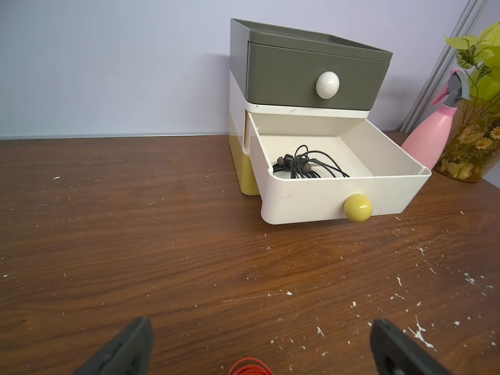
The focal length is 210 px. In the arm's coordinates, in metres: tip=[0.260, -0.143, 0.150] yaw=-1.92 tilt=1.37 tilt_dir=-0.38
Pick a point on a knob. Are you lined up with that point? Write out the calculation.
Knob: pixel (327, 82)
Where the gripper would land if it went straight down: below the image
Error right in the image ≈ 0.071 m
Error up in the image ≈ 0.253 m
Image right, in the arm's axes = (cos(yaw), sin(yaw)) = (cos(-1.92), sin(-1.92)) = (-0.342, -0.940)
Image up, in the arm's axes = (-sin(yaw), cos(yaw)) = (0.940, -0.342)
Move = error right × image right + error up × image up = 0.071 × (-0.342, -0.940) + 0.253 × (0.940, -0.342) = (0.214, -0.153) m
Goal = tip + move = (0.260, -0.143) + (0.214, -0.153) = (0.474, -0.296) m
Distance to move = √(0.214² + (-0.153)²) = 0.263 m
Lined up (within 0.02 m)? 0.263 ≥ 0.02, so no
